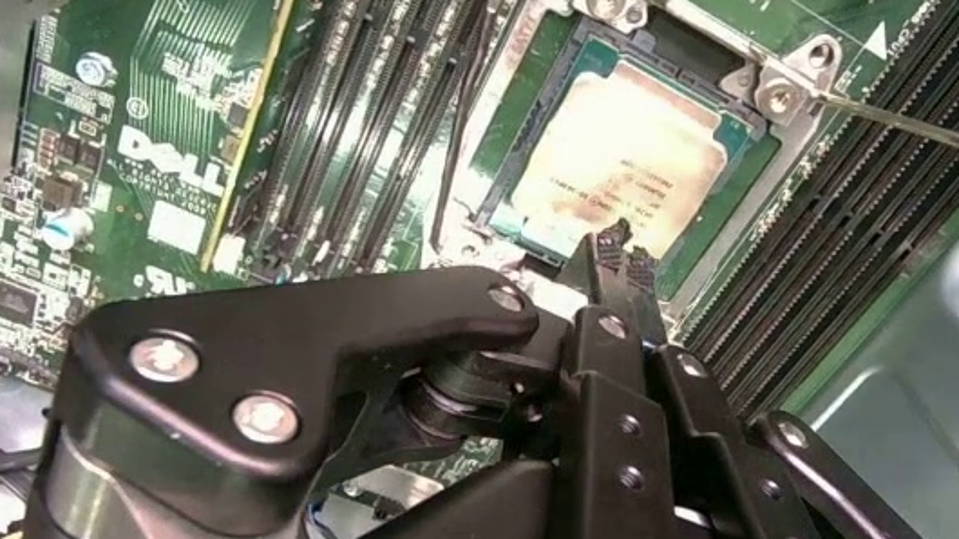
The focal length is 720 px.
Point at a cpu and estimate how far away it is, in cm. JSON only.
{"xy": [636, 156], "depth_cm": 17.0}
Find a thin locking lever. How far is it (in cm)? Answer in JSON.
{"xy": [952, 140], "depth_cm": 12.5}
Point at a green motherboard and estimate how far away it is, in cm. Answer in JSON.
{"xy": [176, 136], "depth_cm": 17.6}
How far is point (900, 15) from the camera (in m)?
0.16
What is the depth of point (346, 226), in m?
0.18
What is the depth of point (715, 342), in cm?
20.6
